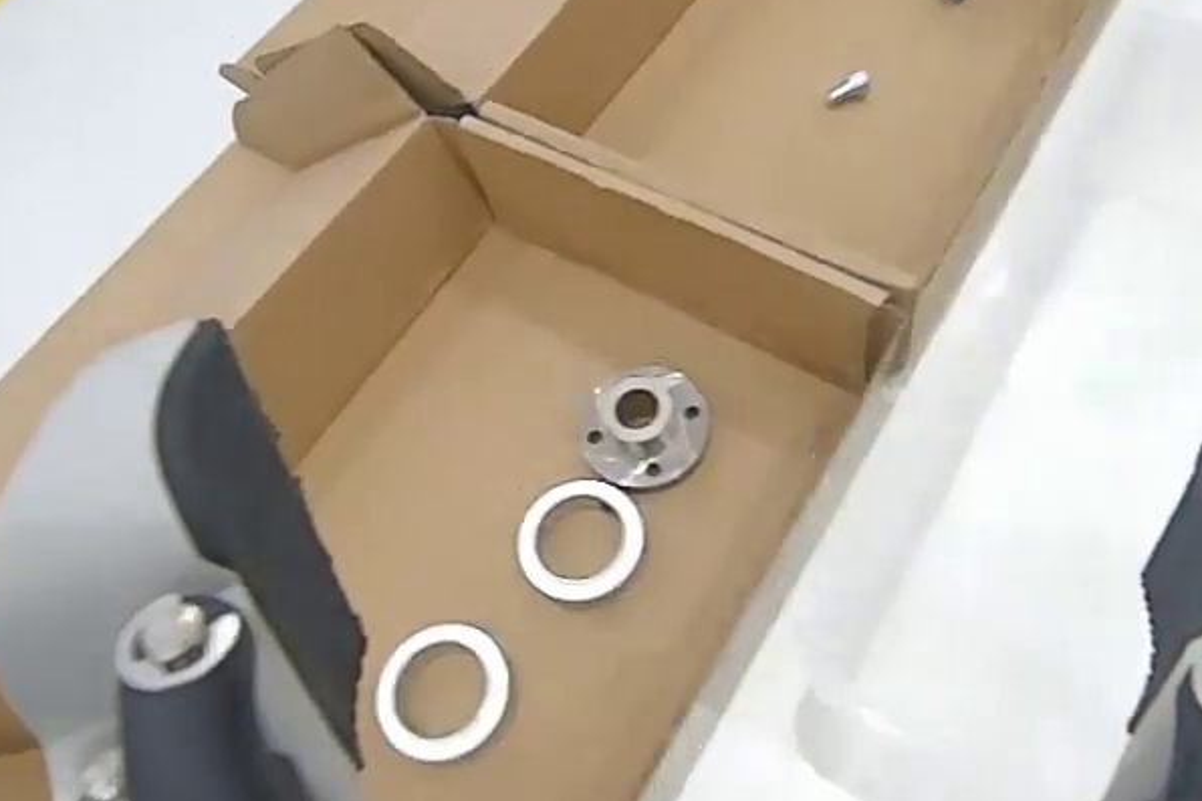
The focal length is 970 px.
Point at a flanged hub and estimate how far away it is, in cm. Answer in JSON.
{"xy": [648, 422], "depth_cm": 40.8}
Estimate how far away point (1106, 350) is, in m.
0.415
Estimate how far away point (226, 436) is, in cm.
10.1
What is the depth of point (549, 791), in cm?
34.4
